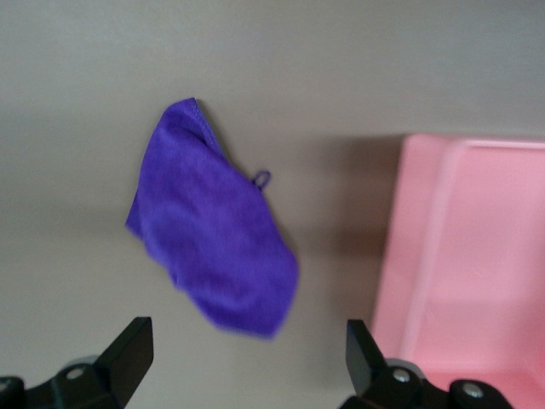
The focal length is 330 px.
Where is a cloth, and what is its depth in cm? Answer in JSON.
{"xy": [201, 219], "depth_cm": 32.8}
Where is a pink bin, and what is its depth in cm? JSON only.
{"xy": [461, 307], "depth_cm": 38.9}
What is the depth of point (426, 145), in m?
0.278
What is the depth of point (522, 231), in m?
0.356
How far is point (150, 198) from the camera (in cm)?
32.3
